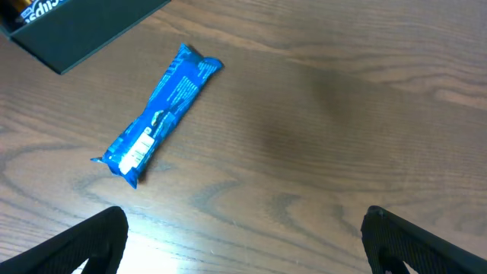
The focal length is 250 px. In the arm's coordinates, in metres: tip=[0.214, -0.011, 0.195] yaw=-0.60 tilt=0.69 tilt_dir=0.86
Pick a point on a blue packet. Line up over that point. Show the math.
Blue packet: pixel (125, 157)
Going straight down, the gripper lands at: (224, 209)
Offset right in the image: about -0.110 m
Offset up in the image: about 0.054 m
Image right, in the arm's axes = (cos(yaw), sin(yaw)) = (cos(-0.60), sin(-0.60)) = (0.825, -0.565)
Image up, in the arm's axes = (-sin(yaw), cos(yaw)) = (0.565, 0.825)
Move = offset right * image right + offset up * image up = -0.110 * (0.825, -0.565) + 0.054 * (0.565, 0.825) = (-0.060, 0.107) m
Goal = tip + move = (0.214, -0.011) + (-0.060, 0.107) = (0.154, 0.096) m
Length of the move = sqrt((-0.060)^2 + 0.107^2) = 0.123 m
Lined up before moving (within 0.02 m)? 0.123 >= 0.02, so no
